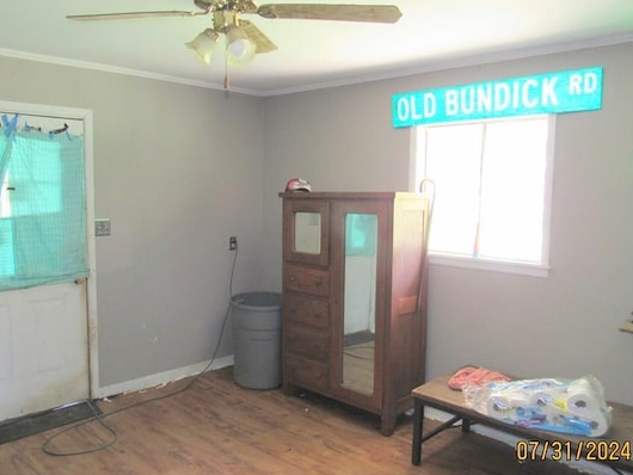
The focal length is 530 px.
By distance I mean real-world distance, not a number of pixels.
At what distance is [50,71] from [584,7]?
3.02 m

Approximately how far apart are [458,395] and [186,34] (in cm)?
241

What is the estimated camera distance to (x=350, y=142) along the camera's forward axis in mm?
3966

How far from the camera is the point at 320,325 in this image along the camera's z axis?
3.58 m

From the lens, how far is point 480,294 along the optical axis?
333 centimetres

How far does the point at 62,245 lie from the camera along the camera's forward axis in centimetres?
344

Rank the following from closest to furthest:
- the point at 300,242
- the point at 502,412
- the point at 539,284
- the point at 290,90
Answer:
the point at 502,412
the point at 539,284
the point at 300,242
the point at 290,90

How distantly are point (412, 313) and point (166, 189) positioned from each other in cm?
203

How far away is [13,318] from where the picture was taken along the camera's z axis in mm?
3281

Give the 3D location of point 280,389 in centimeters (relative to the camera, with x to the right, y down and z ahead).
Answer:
(-28, 115, 397)

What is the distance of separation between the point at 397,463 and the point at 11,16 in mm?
3040

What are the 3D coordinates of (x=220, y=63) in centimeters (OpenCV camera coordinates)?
(-64, -115, 350)

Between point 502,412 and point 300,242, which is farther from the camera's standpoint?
point 300,242

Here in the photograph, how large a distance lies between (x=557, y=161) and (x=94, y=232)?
2955 millimetres

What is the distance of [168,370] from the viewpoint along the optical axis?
4097 mm

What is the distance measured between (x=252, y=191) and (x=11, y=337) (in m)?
2.16

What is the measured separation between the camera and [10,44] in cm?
302

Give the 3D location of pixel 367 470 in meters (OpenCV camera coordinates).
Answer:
(0.27, 1.27, 2.87)

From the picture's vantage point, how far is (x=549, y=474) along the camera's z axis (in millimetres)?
2889

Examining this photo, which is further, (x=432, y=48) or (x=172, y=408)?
(x=172, y=408)

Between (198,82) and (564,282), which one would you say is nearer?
(564,282)

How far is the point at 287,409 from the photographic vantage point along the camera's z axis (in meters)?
3.62

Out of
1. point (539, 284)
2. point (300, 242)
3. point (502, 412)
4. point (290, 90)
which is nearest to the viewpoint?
point (502, 412)
